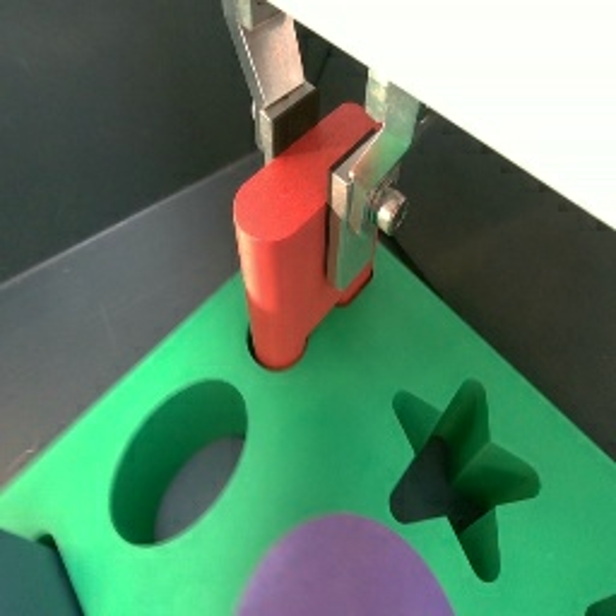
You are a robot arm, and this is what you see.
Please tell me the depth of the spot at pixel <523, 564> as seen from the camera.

approximately 12.6 cm

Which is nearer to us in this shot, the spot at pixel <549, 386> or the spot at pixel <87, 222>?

the spot at pixel <549, 386>

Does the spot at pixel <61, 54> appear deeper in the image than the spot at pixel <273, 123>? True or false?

true

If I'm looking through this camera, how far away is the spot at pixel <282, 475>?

approximately 13.8 cm

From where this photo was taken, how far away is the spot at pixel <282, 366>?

approximately 15.8 cm

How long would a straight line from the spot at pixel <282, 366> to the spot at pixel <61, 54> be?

approximately 18.3 cm

